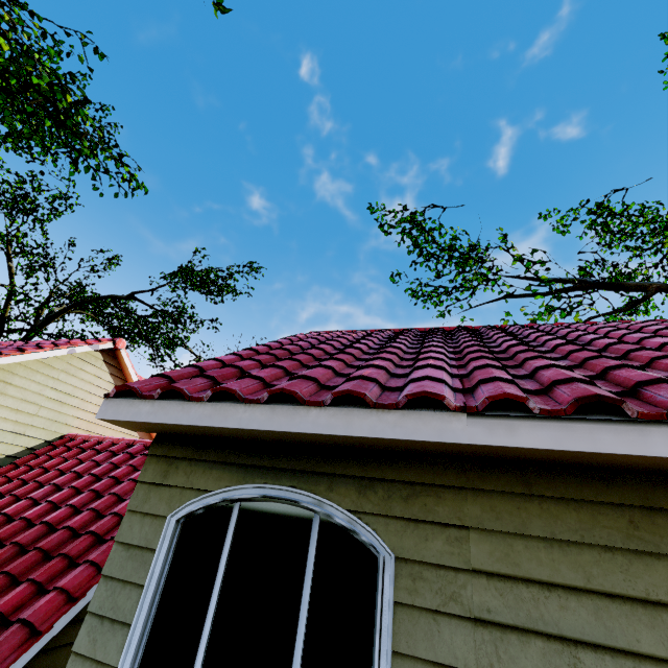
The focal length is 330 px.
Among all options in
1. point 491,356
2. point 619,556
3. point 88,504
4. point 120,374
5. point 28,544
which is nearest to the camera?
point 619,556

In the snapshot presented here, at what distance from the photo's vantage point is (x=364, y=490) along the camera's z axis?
104 inches

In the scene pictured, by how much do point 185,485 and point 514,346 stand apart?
391 centimetres

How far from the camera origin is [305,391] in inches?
107

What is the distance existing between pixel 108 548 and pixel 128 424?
3.34 meters

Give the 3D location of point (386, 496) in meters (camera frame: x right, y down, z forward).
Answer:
(0.41, 1.25, 2.57)

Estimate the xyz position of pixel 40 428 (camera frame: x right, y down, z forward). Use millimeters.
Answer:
(-7587, 2439, 8625)

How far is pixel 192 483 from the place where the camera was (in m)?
3.07

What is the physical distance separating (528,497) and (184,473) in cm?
289

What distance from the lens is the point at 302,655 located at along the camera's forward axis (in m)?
2.27

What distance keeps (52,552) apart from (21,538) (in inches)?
30.1

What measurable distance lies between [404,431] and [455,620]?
119 cm

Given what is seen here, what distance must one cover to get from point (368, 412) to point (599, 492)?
159 cm

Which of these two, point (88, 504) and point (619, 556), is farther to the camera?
point (88, 504)

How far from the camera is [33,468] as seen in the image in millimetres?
7691

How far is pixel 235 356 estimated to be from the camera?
4727 millimetres

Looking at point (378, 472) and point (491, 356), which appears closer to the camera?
point (378, 472)

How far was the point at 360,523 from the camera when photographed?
251 cm

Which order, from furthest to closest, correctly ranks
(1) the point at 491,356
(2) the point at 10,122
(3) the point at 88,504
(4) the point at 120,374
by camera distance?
(4) the point at 120,374 → (2) the point at 10,122 → (3) the point at 88,504 → (1) the point at 491,356

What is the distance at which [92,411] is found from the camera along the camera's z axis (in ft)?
32.5

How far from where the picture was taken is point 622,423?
6.47 feet

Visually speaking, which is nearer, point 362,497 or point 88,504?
point 362,497

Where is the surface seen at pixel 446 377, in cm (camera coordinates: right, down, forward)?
(96, 37, 286)
